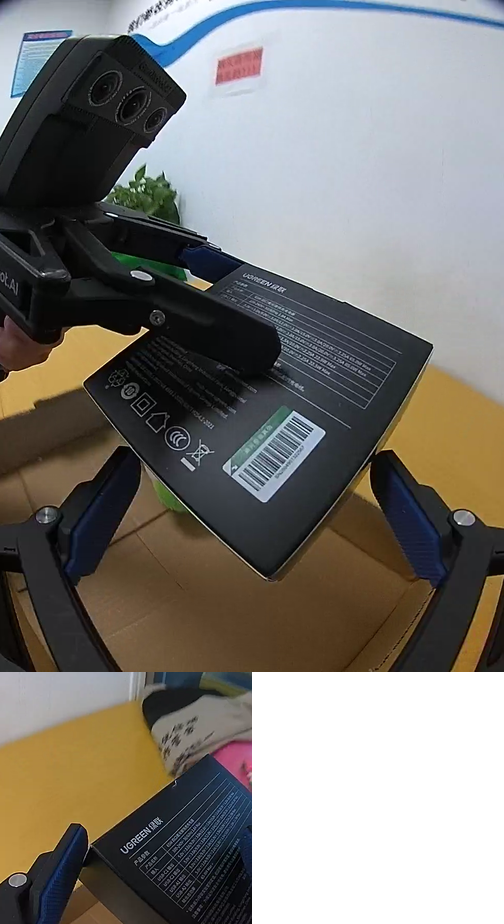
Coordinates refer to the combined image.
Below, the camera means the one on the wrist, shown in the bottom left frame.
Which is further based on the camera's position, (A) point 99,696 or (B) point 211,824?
(A) point 99,696

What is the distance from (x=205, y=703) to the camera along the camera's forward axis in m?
0.623

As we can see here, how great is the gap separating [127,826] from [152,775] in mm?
506

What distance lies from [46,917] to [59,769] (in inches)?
22.40

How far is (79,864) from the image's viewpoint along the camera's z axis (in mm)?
115

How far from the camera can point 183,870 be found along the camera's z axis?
4.51 inches

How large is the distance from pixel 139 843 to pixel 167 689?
749mm

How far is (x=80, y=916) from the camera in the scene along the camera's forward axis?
14.04 inches

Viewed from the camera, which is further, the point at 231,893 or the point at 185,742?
the point at 185,742

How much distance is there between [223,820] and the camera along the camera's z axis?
13.6 centimetres

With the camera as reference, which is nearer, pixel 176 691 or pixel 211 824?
pixel 211 824

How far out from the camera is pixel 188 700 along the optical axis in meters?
0.703

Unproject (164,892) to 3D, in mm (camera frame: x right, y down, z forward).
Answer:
(15, 41, 106)

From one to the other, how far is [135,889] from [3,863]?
39.7cm

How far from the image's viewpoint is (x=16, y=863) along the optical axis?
0.424m

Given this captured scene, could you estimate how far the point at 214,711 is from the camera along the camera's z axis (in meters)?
0.572

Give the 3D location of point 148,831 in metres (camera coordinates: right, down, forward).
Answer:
(0.010, 0.016, 0.120)
